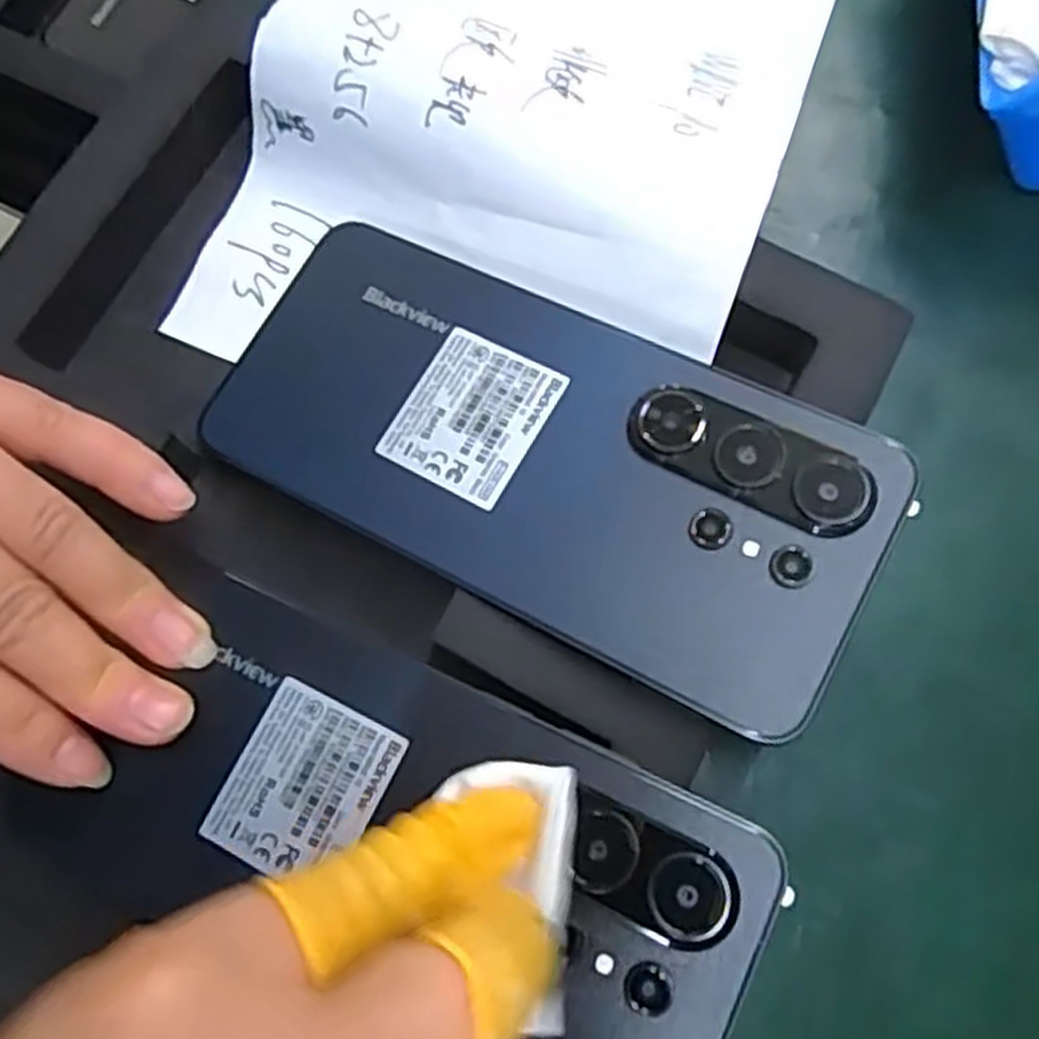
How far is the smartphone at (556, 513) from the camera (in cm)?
22.7
